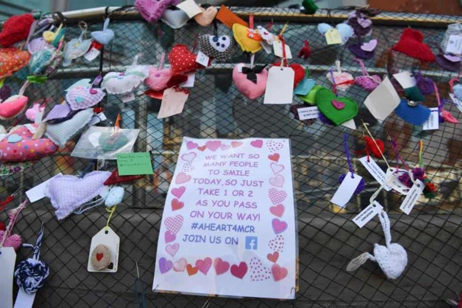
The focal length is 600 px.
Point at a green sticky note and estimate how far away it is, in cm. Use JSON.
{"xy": [134, 164], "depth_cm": 118.6}
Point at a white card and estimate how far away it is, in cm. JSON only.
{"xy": [382, 100], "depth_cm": 126.5}
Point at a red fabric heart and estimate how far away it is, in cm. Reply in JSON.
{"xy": [183, 59], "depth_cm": 130.2}
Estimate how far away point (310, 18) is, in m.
1.42
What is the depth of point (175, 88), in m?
1.30
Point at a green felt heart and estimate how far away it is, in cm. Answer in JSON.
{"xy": [331, 109], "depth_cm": 123.7}
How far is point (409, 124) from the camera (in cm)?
127.0
